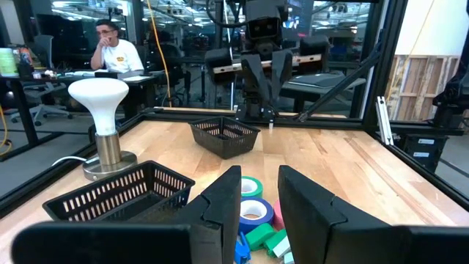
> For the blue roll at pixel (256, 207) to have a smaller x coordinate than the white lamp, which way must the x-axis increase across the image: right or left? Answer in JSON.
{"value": "left"}
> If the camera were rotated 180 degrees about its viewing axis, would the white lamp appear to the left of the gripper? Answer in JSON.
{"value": "no"}
